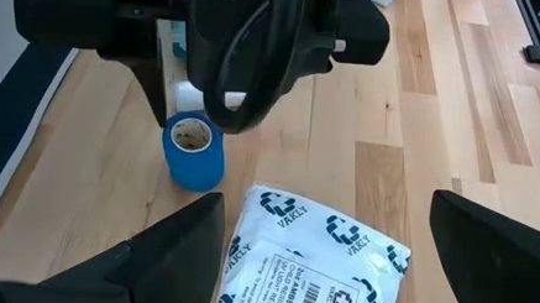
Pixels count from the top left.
1. The white packet — how far ahead of the fingertips along the approach axis?
Looks like 0.115 m.
2. which way in the cam pic up or down so the jaws face the white packet
Shift down, then it points at the white packet.
